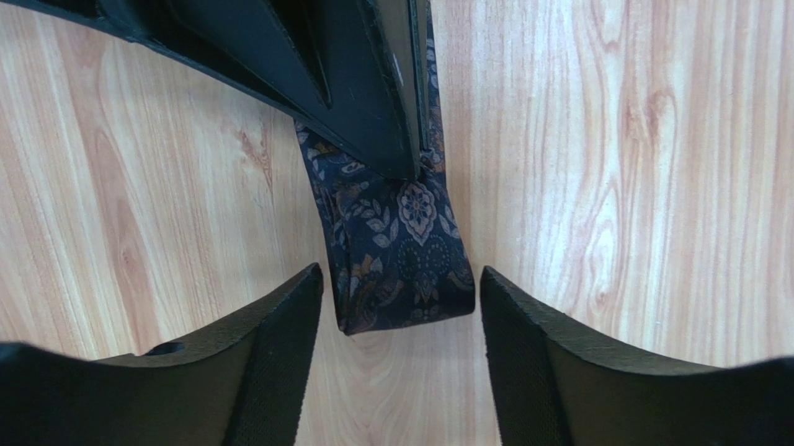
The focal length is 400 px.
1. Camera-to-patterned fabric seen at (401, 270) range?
13.5cm
